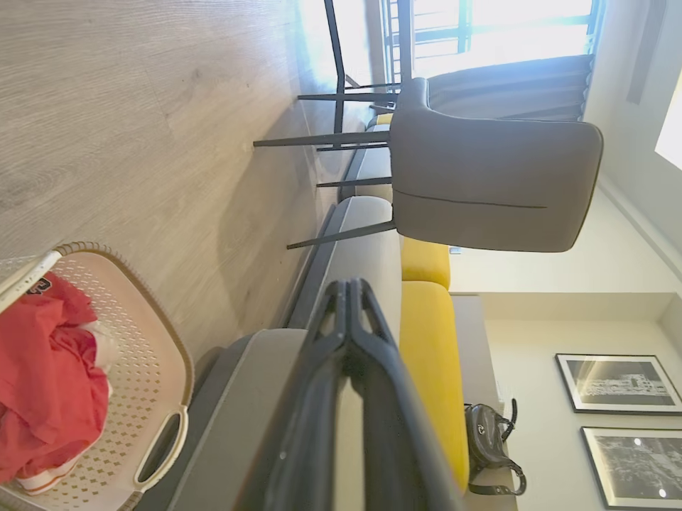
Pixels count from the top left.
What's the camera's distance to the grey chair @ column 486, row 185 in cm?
93.1
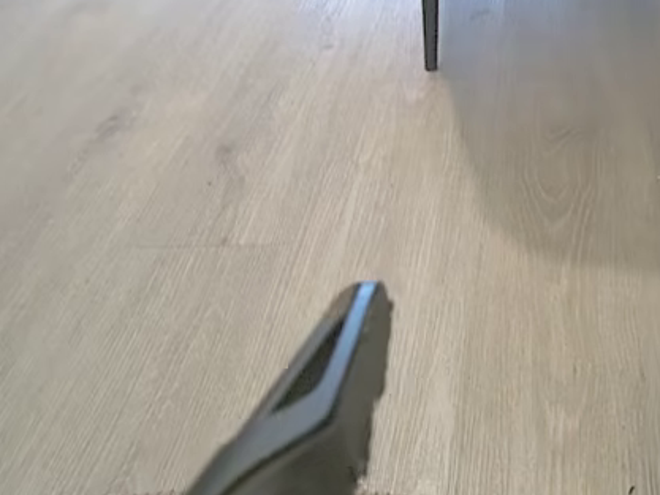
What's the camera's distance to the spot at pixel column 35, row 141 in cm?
105.1
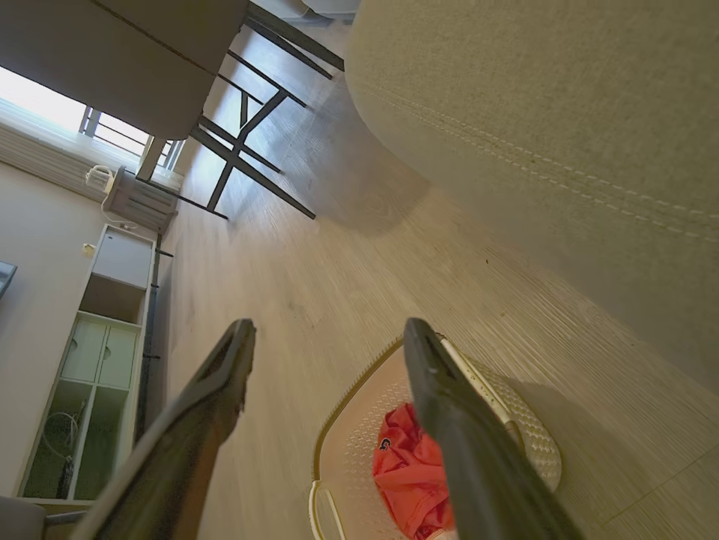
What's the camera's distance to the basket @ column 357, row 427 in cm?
52.6
